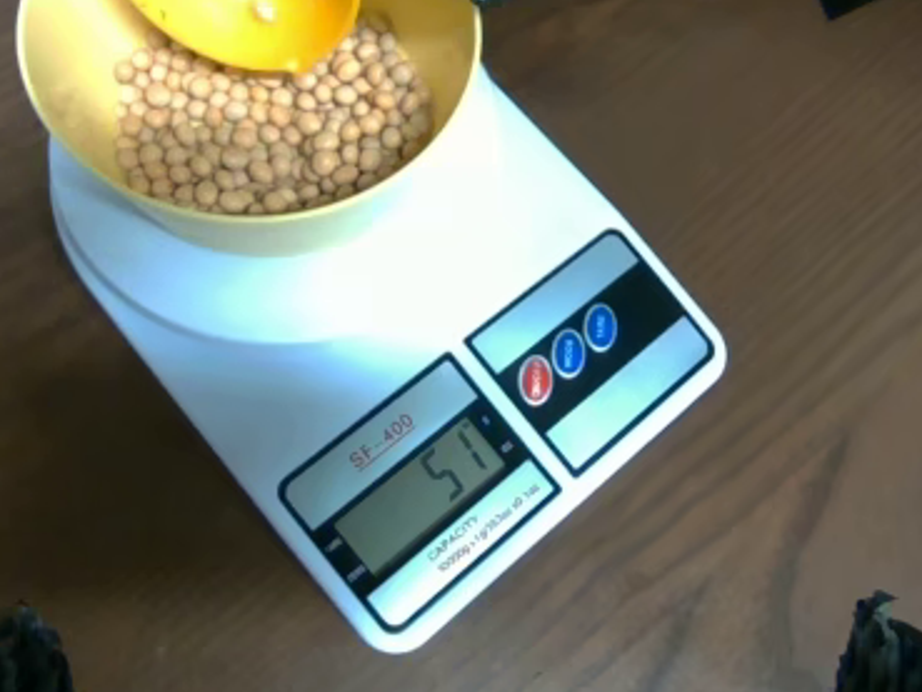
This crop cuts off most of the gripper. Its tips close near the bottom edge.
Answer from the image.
1. How far apart sideways are the gripper tips and the scale at 306,341, and in what direction in mm?
It's 46 mm to the left.
